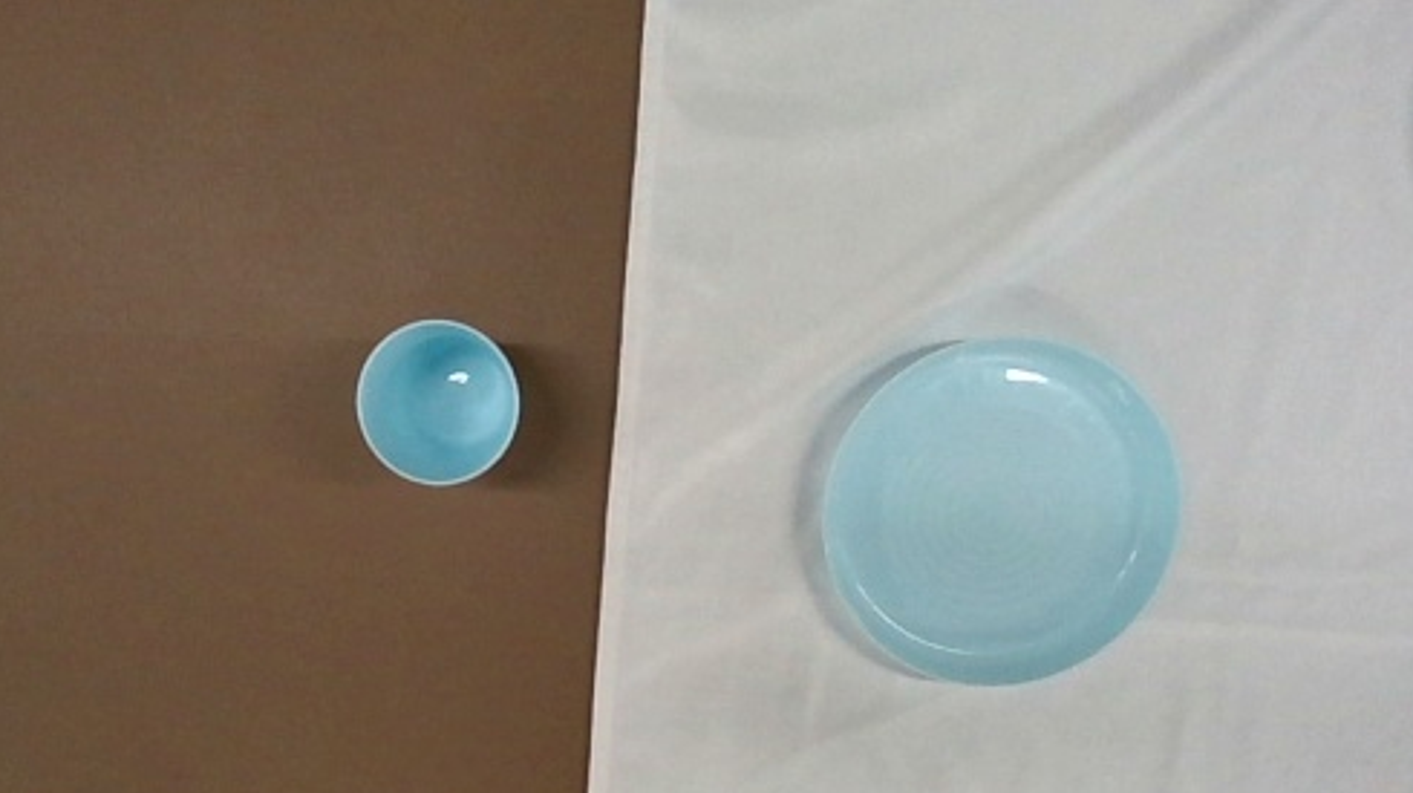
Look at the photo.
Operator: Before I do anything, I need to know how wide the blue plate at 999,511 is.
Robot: 190 mm
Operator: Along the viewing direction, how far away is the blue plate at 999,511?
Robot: 595 mm
